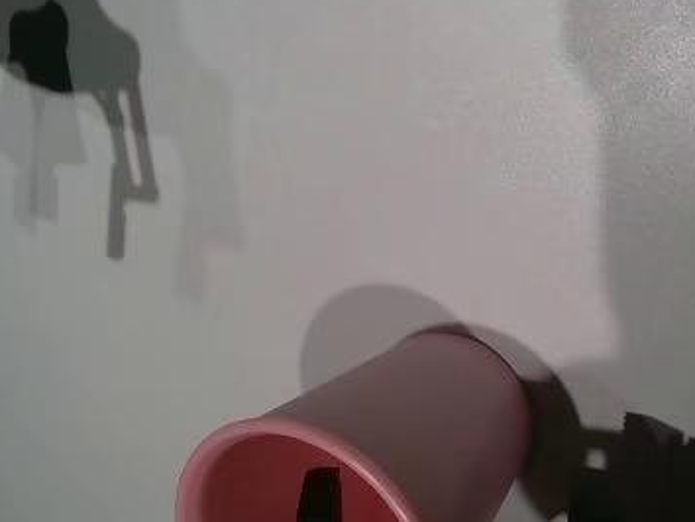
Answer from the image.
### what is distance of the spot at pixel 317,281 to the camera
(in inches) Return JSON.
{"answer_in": 9.8}

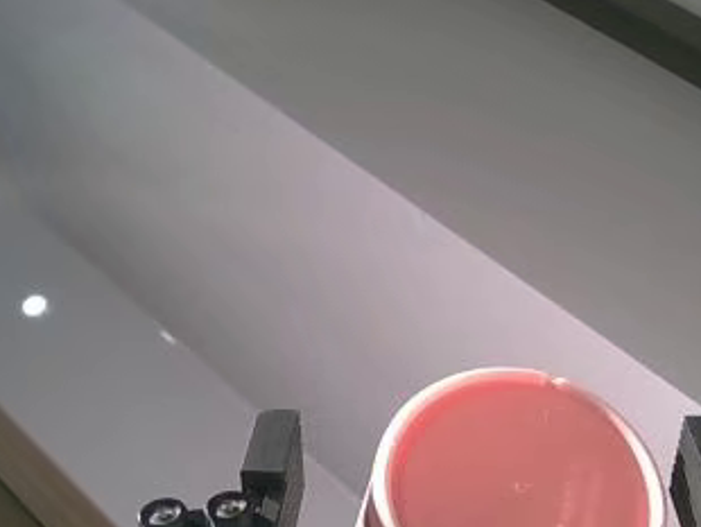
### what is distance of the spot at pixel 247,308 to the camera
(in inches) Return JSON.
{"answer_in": 41.4}

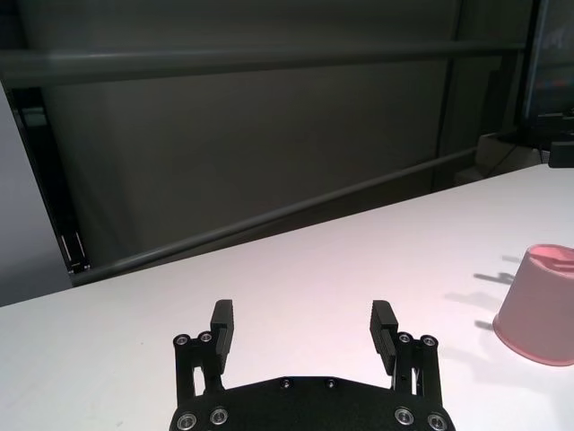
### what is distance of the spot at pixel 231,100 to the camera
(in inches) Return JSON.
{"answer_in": 34.1}

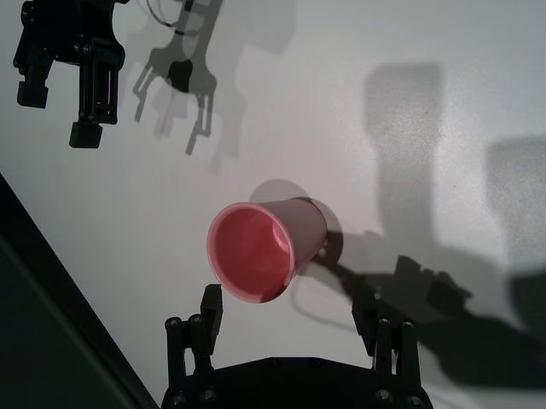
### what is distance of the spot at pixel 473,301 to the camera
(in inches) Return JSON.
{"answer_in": 9.1}

